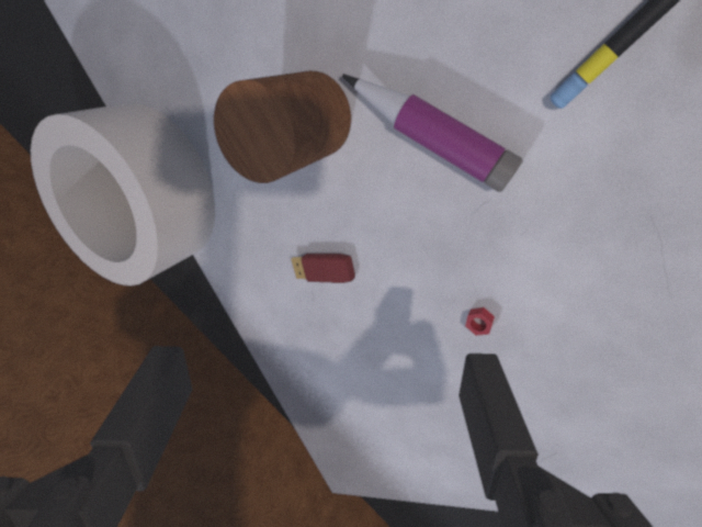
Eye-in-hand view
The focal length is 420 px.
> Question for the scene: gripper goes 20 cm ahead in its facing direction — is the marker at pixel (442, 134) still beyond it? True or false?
False.
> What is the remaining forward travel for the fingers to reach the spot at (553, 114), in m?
Around 0.074 m forward.
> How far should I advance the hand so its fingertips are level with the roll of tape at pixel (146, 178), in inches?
The roll of tape at pixel (146, 178): 4.8 in.
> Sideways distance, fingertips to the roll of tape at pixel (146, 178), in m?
It's 0.108 m left.
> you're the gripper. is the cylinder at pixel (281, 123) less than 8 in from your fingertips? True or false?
True.
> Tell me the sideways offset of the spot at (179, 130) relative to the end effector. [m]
Should be 0.102 m left.
